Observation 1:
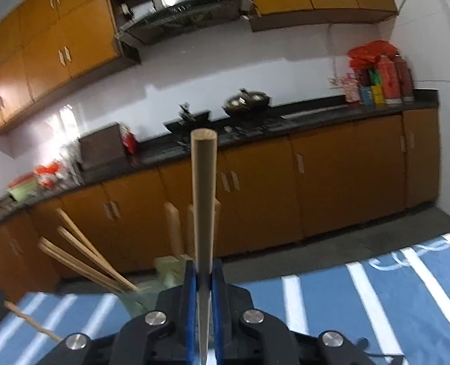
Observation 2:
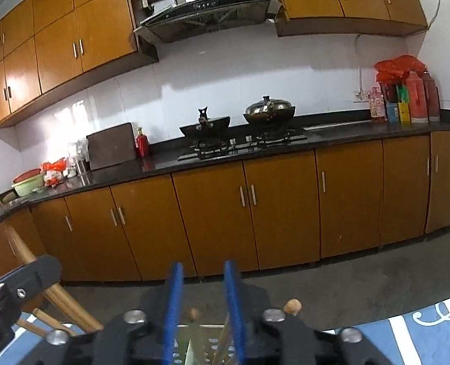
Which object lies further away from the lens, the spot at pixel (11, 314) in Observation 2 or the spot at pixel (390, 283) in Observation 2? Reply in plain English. From the camera's viewpoint, the farther of the spot at pixel (11, 314) in Observation 2 and the spot at pixel (390, 283) in Observation 2 is the spot at pixel (390, 283) in Observation 2.
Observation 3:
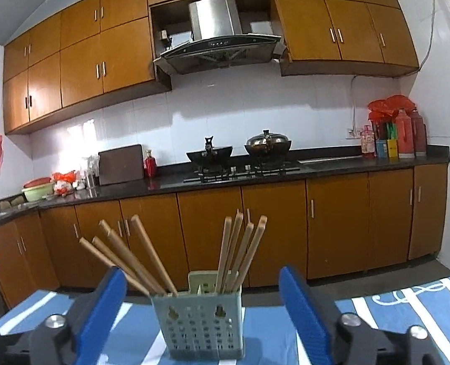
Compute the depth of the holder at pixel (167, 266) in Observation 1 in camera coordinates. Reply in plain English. The z-distance from the camera to the holder at pixel (167, 266) in Observation 1 is 0.34 m.
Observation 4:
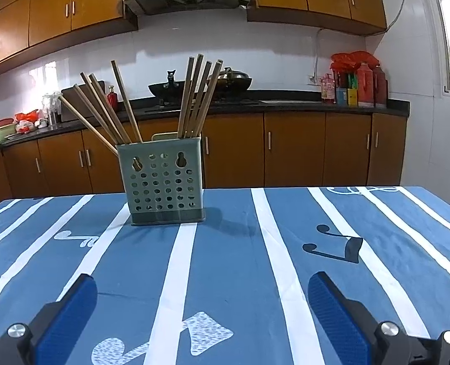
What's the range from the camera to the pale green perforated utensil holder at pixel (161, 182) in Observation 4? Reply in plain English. The camera's distance to the pale green perforated utensil holder at pixel (161, 182) in Observation 4 comes out to 0.40 m.
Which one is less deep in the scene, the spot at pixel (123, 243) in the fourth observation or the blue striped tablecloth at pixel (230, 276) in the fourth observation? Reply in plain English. From the camera's viewpoint, the closer of the spot at pixel (123, 243) in the fourth observation and the blue striped tablecloth at pixel (230, 276) in the fourth observation is the blue striped tablecloth at pixel (230, 276) in the fourth observation.
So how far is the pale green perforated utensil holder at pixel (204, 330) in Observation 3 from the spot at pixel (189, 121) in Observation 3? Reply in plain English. Taking depth into account, the pale green perforated utensil holder at pixel (204, 330) in Observation 3 and the spot at pixel (189, 121) in Observation 3 are 1.81 m apart.
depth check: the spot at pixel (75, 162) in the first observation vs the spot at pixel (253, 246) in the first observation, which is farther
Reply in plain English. Seen from the camera, of the spot at pixel (75, 162) in the first observation and the spot at pixel (253, 246) in the first observation the further one is the spot at pixel (75, 162) in the first observation.
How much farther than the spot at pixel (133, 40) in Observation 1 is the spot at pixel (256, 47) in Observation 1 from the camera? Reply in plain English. Subtracting the depth of the spot at pixel (133, 40) in Observation 1 from that of the spot at pixel (256, 47) in Observation 1 gives 0.23 m.
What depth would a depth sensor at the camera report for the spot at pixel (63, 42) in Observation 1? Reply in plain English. From the lens, the spot at pixel (63, 42) in Observation 1 is about 1.36 m away.
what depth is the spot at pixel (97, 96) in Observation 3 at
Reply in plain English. The distance from the camera to the spot at pixel (97, 96) in Observation 3 is 1.65 m.
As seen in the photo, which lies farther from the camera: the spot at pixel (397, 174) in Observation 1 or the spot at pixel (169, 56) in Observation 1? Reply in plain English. Depth comparison of the spot at pixel (397, 174) in Observation 1 and the spot at pixel (169, 56) in Observation 1: the farther is the spot at pixel (169, 56) in Observation 1.
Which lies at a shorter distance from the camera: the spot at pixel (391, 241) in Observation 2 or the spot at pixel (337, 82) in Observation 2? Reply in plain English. Of the spot at pixel (391, 241) in Observation 2 and the spot at pixel (337, 82) in Observation 2, the lower depth value goes to the spot at pixel (391, 241) in Observation 2.
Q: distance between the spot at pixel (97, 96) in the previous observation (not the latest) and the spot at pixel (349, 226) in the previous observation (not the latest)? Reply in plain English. The estimated distance from the spot at pixel (349, 226) in the previous observation (not the latest) to the spot at pixel (97, 96) in the previous observation (not the latest) is 1.94 m.
